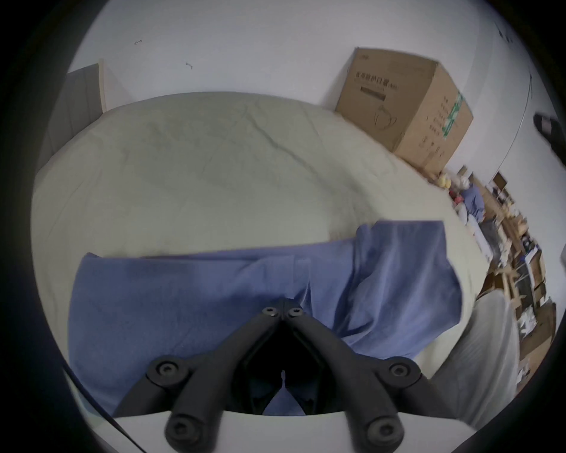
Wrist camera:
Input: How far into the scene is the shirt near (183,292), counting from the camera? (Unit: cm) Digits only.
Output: 11.4
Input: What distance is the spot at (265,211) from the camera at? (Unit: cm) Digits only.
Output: 19.8
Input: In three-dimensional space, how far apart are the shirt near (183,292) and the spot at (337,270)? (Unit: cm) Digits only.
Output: 13.5
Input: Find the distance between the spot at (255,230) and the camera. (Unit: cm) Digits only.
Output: 17.8
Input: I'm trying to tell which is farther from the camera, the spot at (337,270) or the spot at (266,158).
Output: spot at (266,158)
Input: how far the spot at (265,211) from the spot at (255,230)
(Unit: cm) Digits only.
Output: 3.2
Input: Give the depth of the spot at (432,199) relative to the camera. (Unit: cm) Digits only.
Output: 41.2
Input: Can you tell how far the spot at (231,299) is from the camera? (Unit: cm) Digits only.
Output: 12.2
